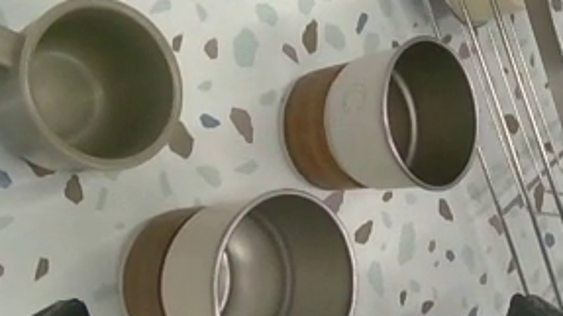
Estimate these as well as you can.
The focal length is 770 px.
Grasp planning: width of the tan mug near (379, 120)?
=> 67 mm
wondering how long the tan mug near (379, 120) is
=> 104 mm
camera to the tan mug near (379, 120) distance pls
=> 360 mm
